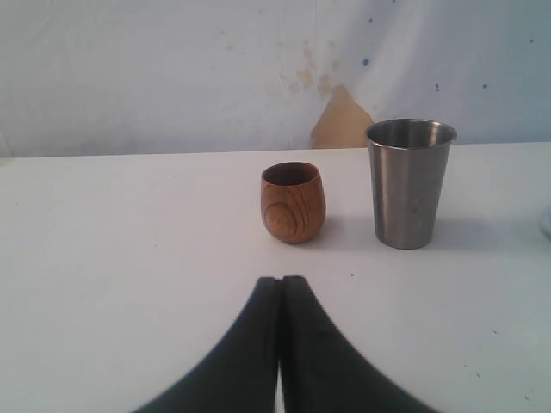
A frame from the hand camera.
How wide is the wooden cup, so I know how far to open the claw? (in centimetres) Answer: Approximately 7.0 cm.
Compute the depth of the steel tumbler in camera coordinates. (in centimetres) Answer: The camera is 40.8 cm from the steel tumbler.
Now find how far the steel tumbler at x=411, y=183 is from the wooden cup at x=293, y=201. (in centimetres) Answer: Somewhere around 11.8 cm.
